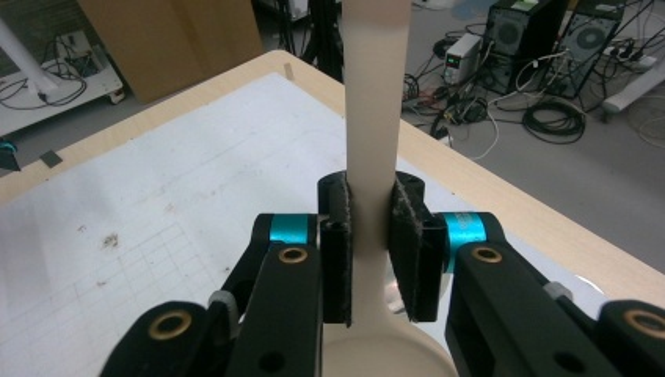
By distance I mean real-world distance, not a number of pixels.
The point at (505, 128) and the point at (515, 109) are fourteen centimetres apart.
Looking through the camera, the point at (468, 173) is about forty-two centimetres away.
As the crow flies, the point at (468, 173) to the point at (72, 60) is two hundred seventeen centimetres.
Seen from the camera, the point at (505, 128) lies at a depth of one hundred thirty-eight centimetres.
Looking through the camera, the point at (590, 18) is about one hundred twenty-two centimetres away.
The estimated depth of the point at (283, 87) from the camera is fifty-seven centimetres.
